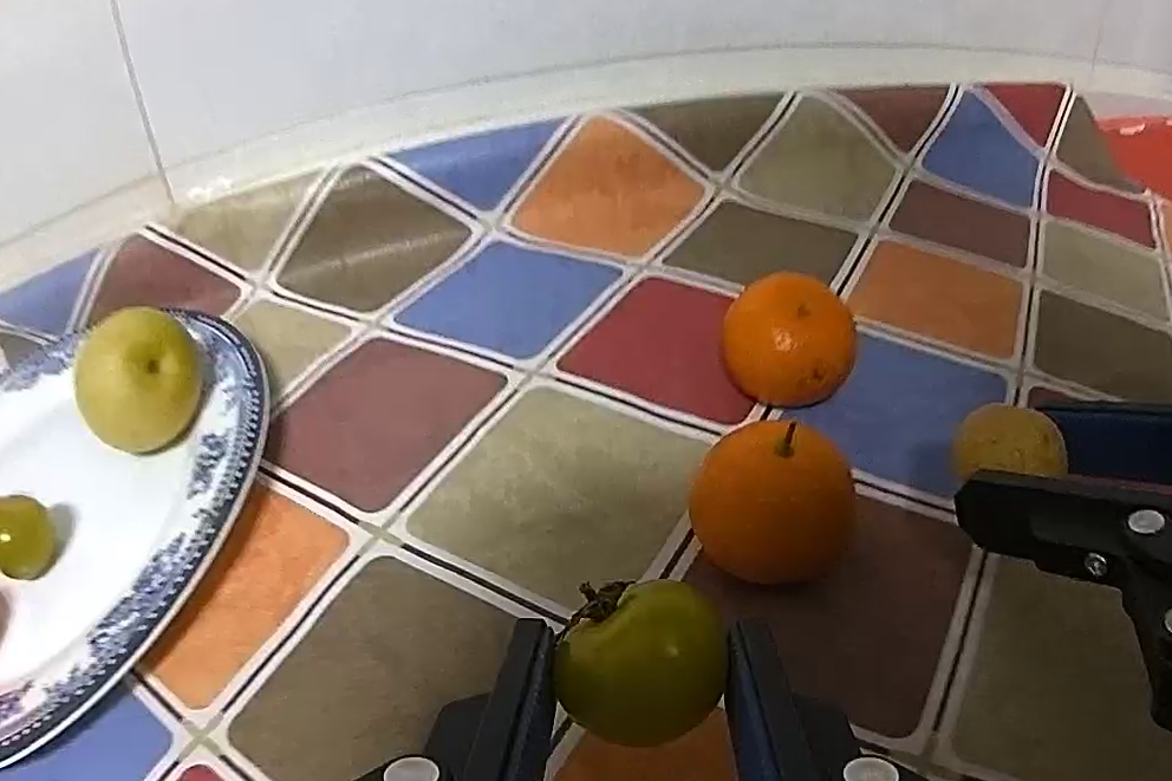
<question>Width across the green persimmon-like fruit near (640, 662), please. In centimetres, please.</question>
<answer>Close to 2.8 centimetres.</answer>
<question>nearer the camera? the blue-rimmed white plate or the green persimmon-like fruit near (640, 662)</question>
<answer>Should be the green persimmon-like fruit.</answer>
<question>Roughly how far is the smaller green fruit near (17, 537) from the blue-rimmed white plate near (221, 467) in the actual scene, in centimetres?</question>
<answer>They're about 8.1 centimetres apart.</answer>
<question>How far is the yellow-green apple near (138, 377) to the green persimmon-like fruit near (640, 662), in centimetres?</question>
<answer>Looks like 19.4 centimetres.</answer>
